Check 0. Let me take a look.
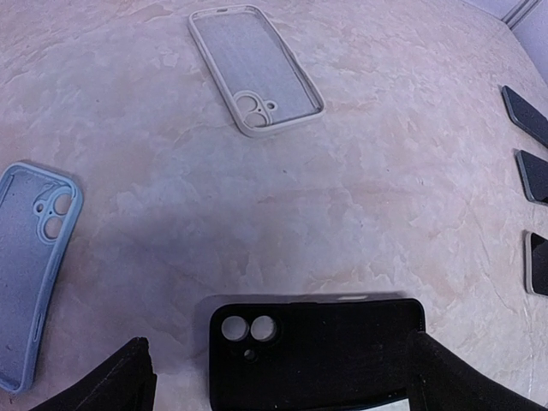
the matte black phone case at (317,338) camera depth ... 18.1 centimetres
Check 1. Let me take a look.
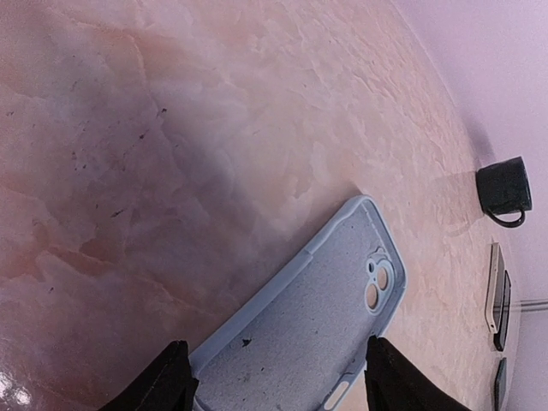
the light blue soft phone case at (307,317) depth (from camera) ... 14.2 centimetres
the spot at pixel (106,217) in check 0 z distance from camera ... 17.8 centimetres
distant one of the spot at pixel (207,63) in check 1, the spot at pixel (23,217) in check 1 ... The spot at pixel (207,63) in check 1
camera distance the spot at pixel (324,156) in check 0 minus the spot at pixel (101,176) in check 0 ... 4.4 centimetres
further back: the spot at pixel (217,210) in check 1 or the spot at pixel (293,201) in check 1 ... The spot at pixel (293,201) in check 1
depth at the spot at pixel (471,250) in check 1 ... 34.0 centimetres
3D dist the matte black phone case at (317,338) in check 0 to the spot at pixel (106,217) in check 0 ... 15.8 centimetres
